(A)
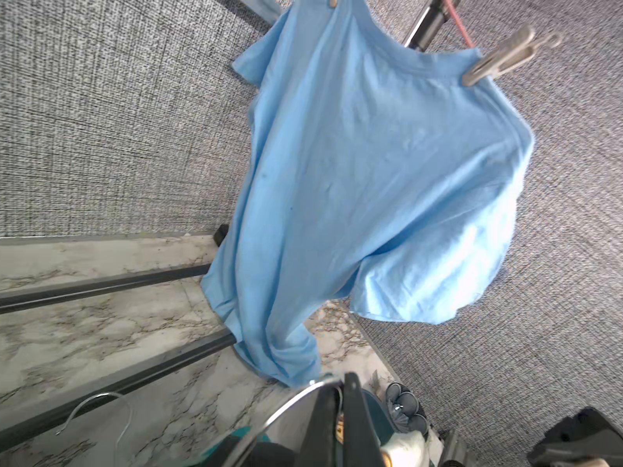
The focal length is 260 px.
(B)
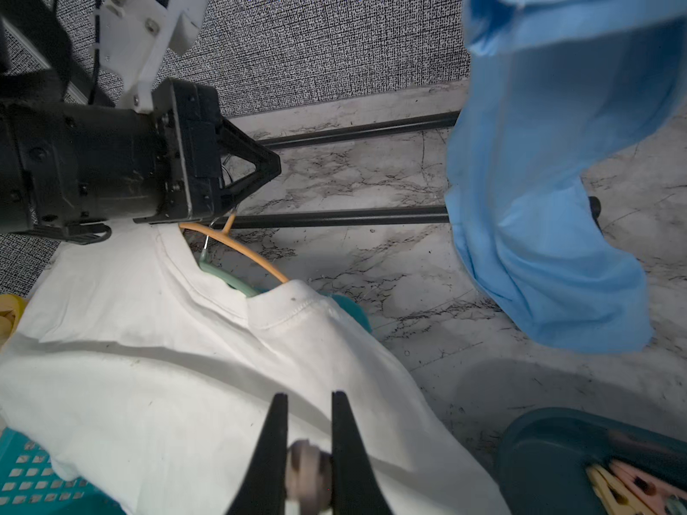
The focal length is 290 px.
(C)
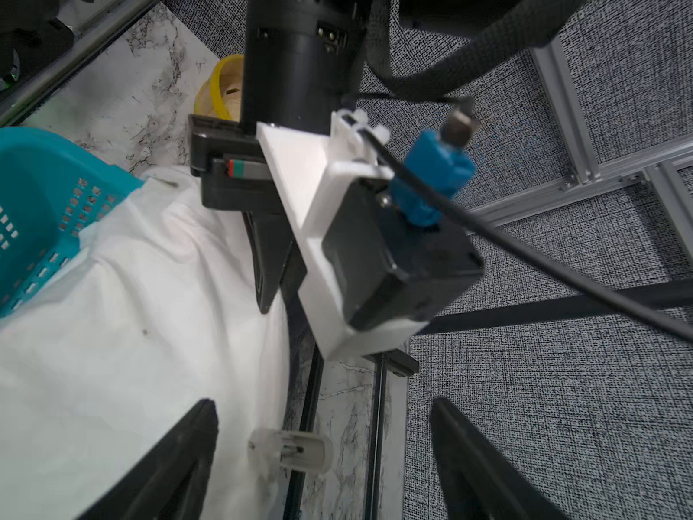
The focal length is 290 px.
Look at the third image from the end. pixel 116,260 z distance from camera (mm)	501
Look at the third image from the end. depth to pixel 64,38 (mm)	364
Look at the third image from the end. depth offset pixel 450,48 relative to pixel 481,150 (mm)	388
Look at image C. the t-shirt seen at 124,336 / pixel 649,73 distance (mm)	729
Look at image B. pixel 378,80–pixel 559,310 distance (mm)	430
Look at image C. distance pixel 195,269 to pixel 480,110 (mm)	579
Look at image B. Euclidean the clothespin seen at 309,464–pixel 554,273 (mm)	272
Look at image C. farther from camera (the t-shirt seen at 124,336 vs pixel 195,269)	pixel 195,269
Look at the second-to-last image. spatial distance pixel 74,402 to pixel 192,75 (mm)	612
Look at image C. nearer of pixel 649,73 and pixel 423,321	pixel 423,321
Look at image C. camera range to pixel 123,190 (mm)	228
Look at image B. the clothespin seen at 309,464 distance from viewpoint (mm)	74
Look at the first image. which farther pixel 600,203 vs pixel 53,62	pixel 600,203
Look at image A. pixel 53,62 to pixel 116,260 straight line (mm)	284
